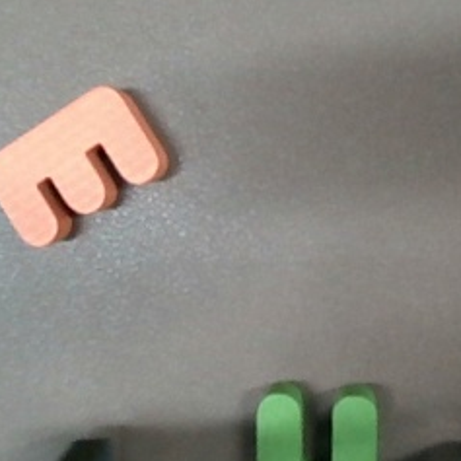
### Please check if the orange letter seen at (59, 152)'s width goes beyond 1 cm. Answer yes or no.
Yes.

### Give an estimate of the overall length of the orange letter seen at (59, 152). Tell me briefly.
Maybe 3.3 cm.

